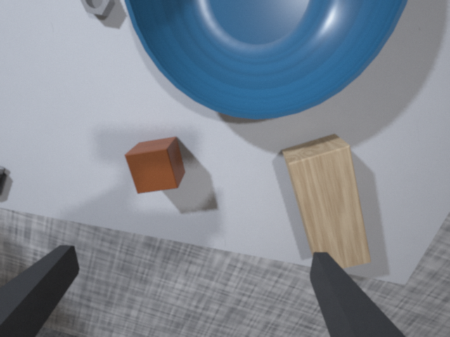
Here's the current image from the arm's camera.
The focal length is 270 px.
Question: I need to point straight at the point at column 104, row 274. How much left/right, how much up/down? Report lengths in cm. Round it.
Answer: 13 cm left and 16 cm down

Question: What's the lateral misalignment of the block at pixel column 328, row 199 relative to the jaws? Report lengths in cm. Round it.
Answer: 9 cm right

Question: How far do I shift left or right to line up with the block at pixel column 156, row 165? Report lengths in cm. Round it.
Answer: 4 cm left

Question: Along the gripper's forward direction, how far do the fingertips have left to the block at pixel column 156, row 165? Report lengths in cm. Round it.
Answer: 12 cm

